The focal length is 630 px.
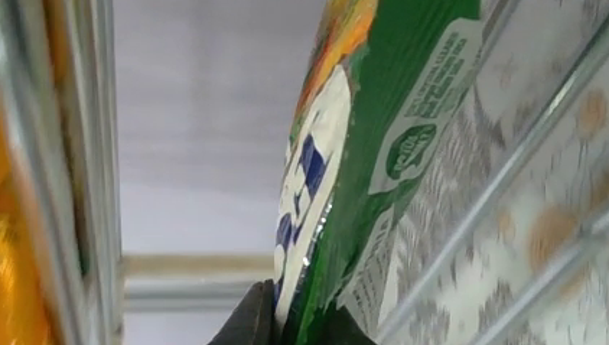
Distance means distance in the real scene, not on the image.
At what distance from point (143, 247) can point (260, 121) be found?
26.9 centimetres

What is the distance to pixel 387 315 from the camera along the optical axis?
1.412 feet

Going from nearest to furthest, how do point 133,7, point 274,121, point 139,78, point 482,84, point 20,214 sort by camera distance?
point 20,214
point 482,84
point 133,7
point 139,78
point 274,121

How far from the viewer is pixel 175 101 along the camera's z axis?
0.496 metres

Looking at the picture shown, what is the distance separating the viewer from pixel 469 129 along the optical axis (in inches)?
13.09

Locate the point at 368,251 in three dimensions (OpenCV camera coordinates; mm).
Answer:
(12, 15, 115)

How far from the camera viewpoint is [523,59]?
289 mm

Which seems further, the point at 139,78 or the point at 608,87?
the point at 139,78

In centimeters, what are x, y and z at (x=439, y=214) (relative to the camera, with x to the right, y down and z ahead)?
(7.8, 2.5, 36.3)

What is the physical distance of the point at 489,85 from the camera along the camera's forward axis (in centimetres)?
31.6

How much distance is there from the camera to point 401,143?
0.346 ft

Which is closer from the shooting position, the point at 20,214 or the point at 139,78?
the point at 20,214

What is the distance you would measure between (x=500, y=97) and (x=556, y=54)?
0.043 meters

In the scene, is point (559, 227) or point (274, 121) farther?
point (274, 121)

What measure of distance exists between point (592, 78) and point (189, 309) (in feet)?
2.331

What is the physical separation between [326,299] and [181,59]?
14.58 inches

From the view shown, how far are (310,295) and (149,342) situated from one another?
0.771m

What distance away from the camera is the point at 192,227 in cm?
68.5

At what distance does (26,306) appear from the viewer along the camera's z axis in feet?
0.552

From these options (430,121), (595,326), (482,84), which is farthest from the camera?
(482,84)

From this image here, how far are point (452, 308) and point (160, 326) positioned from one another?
585 mm

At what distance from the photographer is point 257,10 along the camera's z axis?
0.426 meters

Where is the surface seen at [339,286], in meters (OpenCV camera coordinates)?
(0.006, 0.021, 0.114)
